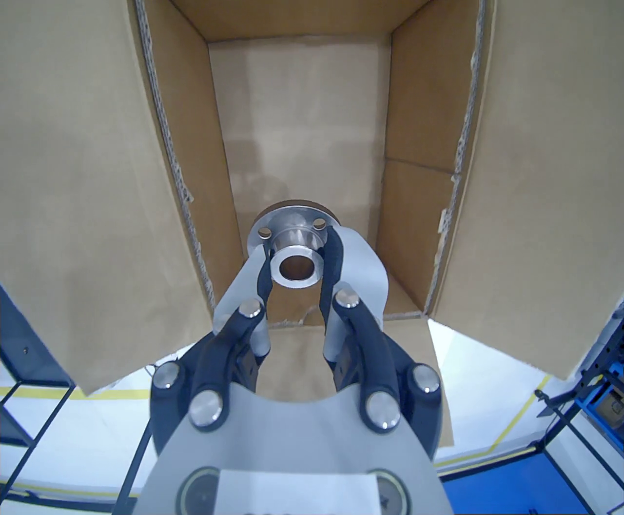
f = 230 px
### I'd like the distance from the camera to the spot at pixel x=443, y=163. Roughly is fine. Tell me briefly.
It's about 21 centimeters away.

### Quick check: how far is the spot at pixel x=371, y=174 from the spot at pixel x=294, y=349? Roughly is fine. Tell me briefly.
The distance is about 25 centimeters.

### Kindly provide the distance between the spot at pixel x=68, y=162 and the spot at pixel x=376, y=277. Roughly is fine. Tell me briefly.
It comes to 18 centimeters.

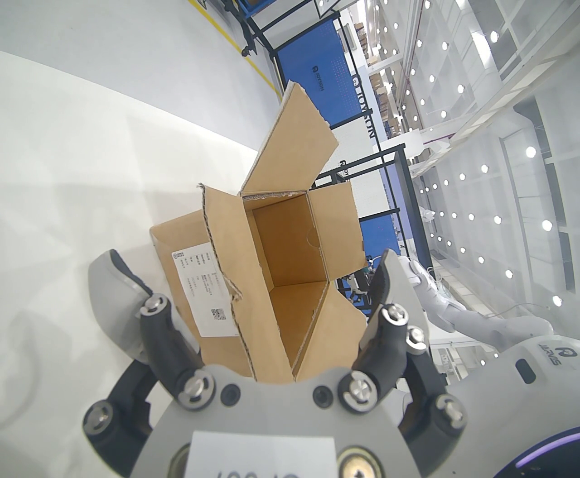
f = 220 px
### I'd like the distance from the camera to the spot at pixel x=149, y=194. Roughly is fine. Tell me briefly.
It's about 32 centimeters away.

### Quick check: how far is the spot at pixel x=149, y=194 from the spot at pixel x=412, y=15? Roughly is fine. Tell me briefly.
The distance is about 581 centimeters.

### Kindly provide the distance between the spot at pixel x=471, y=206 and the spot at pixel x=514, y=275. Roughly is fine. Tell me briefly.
It comes to 172 centimeters.

